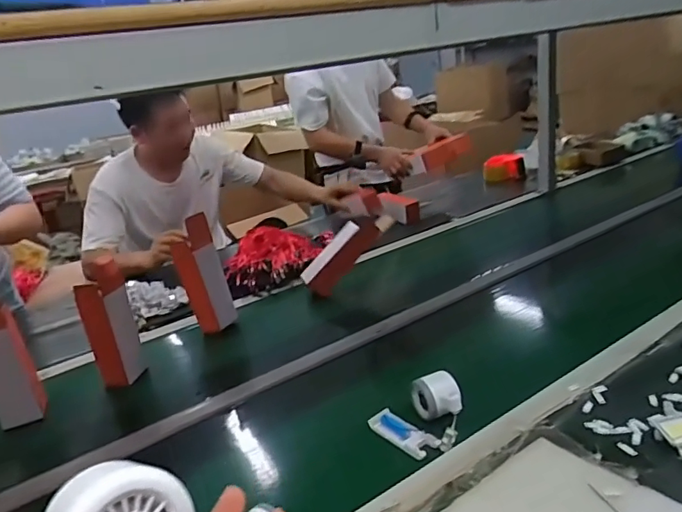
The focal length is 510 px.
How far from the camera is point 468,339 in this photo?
1.959 meters

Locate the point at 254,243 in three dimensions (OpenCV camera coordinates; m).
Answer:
(-0.241, -0.035, 1.421)

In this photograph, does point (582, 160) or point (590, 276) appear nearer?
point (590, 276)

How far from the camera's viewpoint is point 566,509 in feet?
1.791

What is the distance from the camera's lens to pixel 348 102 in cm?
178.1

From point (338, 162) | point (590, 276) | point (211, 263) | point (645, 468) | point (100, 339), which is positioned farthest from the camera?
point (338, 162)

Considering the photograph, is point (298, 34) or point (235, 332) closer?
point (298, 34)

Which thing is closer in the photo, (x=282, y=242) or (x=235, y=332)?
(x=235, y=332)

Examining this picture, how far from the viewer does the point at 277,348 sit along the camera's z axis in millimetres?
1233

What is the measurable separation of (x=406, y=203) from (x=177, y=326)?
0.777 metres

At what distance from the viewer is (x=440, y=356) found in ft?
6.592

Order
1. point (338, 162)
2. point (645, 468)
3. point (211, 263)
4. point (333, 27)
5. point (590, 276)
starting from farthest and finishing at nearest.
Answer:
point (338, 162) > point (590, 276) > point (211, 263) > point (333, 27) > point (645, 468)

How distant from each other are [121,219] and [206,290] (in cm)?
70.6

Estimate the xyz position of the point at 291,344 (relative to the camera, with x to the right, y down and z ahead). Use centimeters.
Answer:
(-11.9, 21.5, 123.2)

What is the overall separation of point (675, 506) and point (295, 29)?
769 millimetres

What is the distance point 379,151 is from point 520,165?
21.13 inches

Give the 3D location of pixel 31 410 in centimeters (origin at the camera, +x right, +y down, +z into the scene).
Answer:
(-51.6, 25.7, 84.9)

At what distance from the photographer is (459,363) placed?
1.978 m

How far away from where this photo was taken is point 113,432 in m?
0.997

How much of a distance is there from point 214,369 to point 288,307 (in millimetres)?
233

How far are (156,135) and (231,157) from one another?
30.1 cm

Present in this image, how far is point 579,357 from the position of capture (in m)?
1.395

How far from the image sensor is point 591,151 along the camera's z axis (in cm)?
179.4
